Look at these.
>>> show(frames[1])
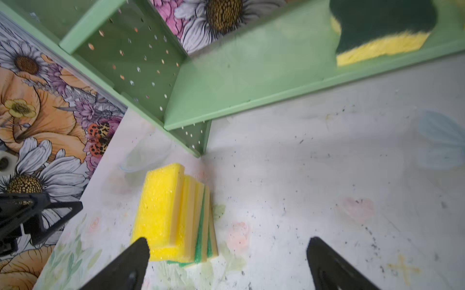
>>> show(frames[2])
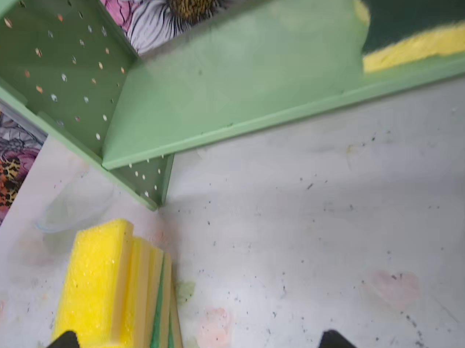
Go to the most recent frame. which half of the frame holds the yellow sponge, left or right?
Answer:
left
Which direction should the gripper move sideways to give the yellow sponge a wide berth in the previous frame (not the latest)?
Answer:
right
